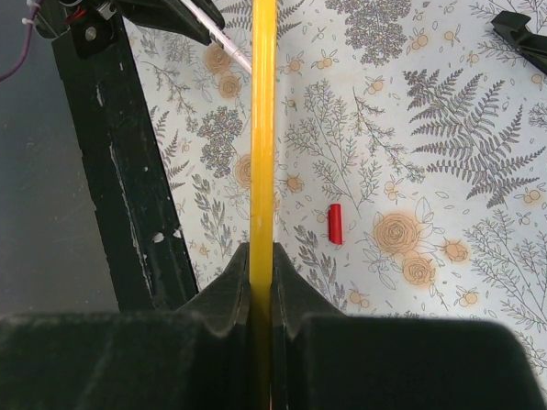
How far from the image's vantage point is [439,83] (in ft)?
1.165

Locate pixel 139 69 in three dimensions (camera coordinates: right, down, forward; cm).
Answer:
(-17.8, -18.0, 47.0)

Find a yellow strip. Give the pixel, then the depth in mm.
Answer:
(263, 118), 95 mm

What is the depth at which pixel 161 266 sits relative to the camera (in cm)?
44.8

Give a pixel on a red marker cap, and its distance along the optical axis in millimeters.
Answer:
(335,224), 374 millimeters

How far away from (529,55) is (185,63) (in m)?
0.363

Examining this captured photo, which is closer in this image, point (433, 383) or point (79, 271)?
point (433, 383)

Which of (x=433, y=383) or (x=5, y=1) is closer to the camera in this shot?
(x=433, y=383)

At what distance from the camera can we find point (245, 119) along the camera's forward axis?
41.9 cm

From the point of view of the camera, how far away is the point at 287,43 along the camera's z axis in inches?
15.98

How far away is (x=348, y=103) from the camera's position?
38.2 cm

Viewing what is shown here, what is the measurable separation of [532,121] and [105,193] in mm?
491

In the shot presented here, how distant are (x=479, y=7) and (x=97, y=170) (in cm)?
48.1

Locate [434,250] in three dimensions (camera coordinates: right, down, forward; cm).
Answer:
(15.6, 4.4, 35.1)

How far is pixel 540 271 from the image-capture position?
0.324m

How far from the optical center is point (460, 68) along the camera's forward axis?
0.349m

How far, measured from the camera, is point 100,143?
0.487 meters

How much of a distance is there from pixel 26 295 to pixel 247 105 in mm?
434

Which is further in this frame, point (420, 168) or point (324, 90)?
point (324, 90)
